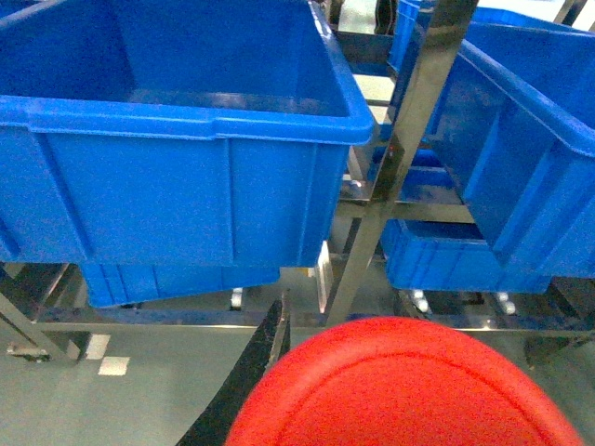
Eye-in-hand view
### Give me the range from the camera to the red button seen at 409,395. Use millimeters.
Approximately 89 millimeters

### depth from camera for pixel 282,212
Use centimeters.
Approximately 32.9 centimeters

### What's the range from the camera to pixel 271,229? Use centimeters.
Approximately 34.4 centimeters

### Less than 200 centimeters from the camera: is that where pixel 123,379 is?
Yes

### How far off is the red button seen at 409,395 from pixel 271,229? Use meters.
Approximately 0.264 meters

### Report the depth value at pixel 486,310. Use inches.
Approximately 46.3 inches

